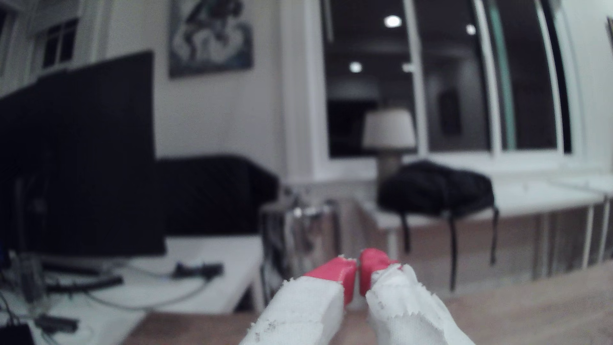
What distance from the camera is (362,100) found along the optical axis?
78.9 centimetres

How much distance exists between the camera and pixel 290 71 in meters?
0.764

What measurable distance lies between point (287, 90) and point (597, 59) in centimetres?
78.2

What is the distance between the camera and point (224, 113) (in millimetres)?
769

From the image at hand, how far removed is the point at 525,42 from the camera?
763mm

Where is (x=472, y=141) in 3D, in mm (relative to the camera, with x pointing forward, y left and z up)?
(800, -325, 85)

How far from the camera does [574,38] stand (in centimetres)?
70.1

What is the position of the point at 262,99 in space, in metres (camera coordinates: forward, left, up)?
(0.770, 0.119, 0.162)

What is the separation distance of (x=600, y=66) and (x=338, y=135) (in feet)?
2.332

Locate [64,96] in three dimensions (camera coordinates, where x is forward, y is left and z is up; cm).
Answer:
(26.1, 22.2, 7.3)

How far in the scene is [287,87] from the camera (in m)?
0.767

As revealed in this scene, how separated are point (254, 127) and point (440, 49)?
1.415 ft

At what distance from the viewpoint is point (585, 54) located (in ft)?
2.306

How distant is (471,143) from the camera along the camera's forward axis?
2.629ft

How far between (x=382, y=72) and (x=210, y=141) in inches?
14.95

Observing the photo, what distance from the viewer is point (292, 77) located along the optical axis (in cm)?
76.5
